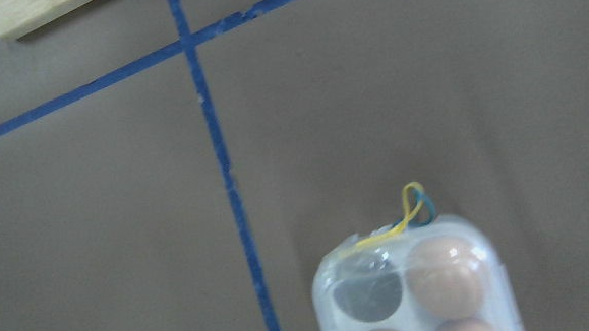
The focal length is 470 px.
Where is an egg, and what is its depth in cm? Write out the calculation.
Position in the image: (445, 274)
Opposite edges: (407, 278), (483, 278)
Size in the image = 483 - 407 = 76 px
Real size ≈ 4.1 cm
Distance from the camera = focal length · real size / size in the image = 470 · 4.1 / 76 = 25.4 cm
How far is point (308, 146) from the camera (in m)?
0.331
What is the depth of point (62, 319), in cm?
39.7
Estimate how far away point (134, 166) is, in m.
0.378
